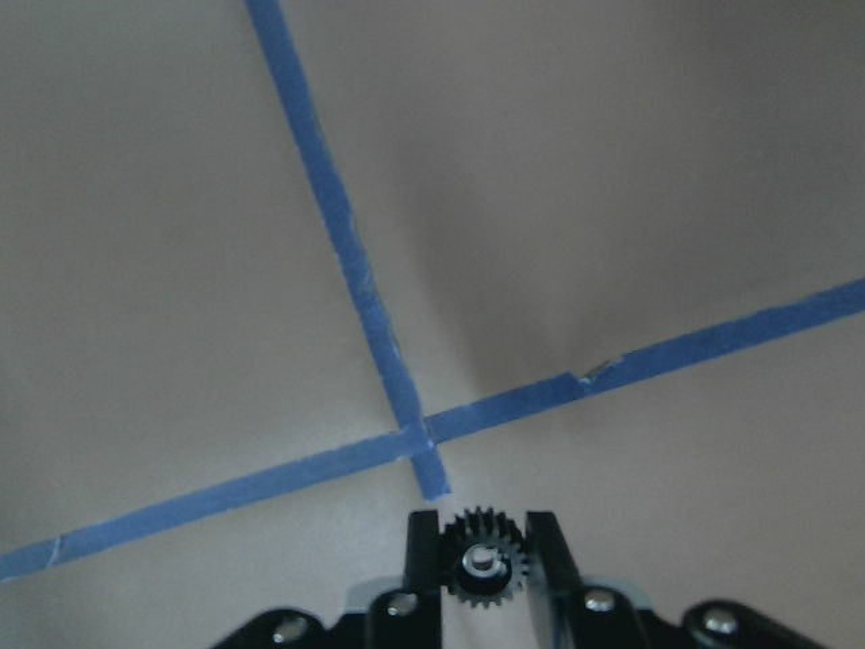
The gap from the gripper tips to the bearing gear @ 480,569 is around 0.007 meters.
